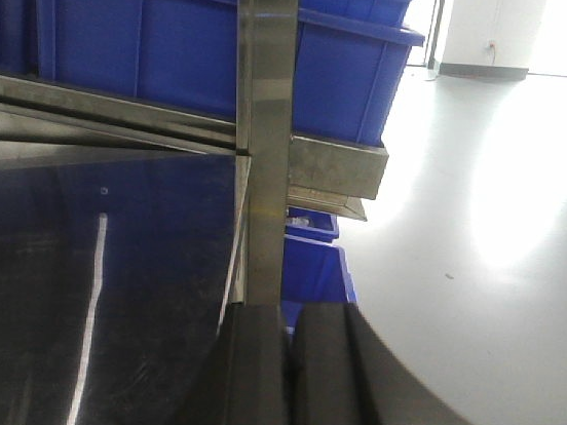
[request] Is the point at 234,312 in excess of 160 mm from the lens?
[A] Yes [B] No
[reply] [B] No
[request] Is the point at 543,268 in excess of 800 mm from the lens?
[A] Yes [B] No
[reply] [A] Yes
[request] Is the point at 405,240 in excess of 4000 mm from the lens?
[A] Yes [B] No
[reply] [B] No
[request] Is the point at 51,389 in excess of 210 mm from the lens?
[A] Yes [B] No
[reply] [A] Yes
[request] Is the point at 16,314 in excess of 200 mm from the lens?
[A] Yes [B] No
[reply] [A] Yes
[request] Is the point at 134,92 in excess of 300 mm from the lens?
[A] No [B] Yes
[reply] [B] Yes
